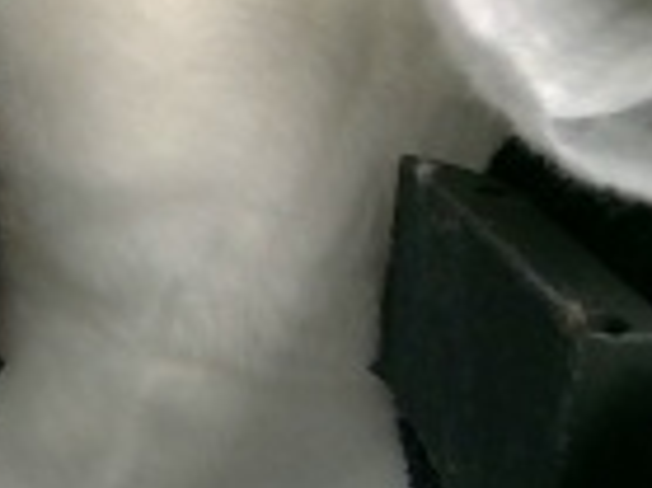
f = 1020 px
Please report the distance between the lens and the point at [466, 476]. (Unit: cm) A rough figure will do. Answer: It's roughly 9 cm from the lens.
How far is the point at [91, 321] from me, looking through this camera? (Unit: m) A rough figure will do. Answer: That's 0.10 m.
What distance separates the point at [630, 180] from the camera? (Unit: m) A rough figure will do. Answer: Around 0.08 m.
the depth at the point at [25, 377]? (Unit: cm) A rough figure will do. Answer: 10 cm from the camera.
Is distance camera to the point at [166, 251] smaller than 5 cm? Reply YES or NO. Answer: NO
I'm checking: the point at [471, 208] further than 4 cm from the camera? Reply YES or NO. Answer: YES
